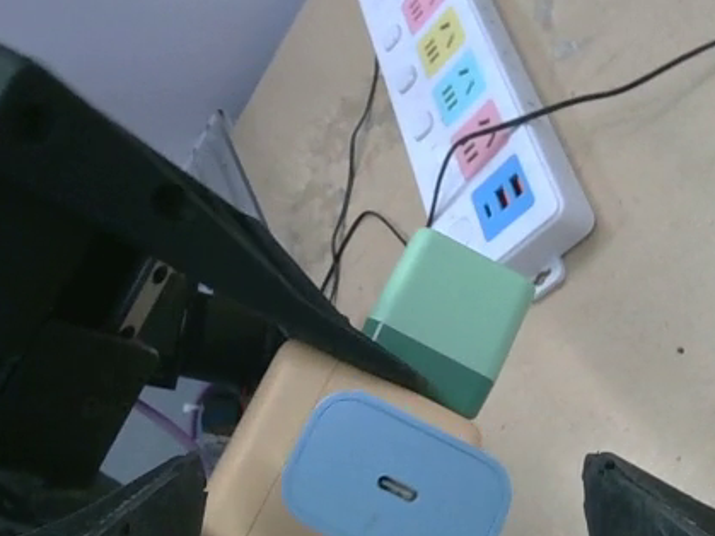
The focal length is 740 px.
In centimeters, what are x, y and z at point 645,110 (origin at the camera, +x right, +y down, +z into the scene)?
(13.8, -7.5, 35.0)

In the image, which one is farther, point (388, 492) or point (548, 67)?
point (548, 67)

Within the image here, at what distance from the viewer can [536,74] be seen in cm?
41.6

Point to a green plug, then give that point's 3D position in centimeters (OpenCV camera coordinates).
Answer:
(449, 313), at (2.6, 1.3, 20.8)

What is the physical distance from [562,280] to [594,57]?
12.0cm

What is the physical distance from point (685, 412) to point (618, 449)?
0.115ft

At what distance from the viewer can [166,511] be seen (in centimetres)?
11.9

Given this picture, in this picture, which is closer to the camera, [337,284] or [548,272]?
[548,272]

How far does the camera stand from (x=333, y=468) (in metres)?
0.138

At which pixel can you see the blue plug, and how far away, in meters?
(396, 489), 0.139 meters

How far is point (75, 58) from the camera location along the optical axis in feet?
2.256

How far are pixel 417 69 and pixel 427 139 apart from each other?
0.175ft

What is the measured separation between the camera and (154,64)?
71.1 cm

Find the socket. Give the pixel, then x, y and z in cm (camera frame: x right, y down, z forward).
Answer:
(256, 478), at (-2.4, 5.0, 17.6)

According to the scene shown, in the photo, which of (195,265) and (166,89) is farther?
(166,89)

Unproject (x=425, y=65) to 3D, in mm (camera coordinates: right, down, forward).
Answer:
(42, -120, 449)

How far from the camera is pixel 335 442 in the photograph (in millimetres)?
140

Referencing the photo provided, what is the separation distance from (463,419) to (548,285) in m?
0.189

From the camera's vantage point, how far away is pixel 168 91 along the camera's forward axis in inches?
28.83

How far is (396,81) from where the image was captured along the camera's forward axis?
46.7 cm
